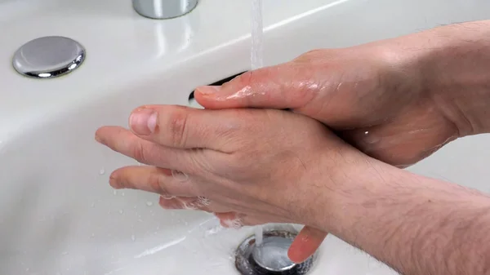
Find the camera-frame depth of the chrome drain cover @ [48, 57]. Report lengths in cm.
approx. 59.6 centimeters

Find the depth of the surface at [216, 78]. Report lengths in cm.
approx. 62.5 centimeters

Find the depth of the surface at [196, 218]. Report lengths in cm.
approx. 68.6 centimeters

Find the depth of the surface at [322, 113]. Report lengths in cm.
approx. 53.1 centimeters

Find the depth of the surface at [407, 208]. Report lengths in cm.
approx. 46.9 centimeters

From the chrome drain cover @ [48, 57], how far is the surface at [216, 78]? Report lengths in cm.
approx. 11.9 centimeters

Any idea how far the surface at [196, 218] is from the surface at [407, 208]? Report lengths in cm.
approx. 25.2 centimeters

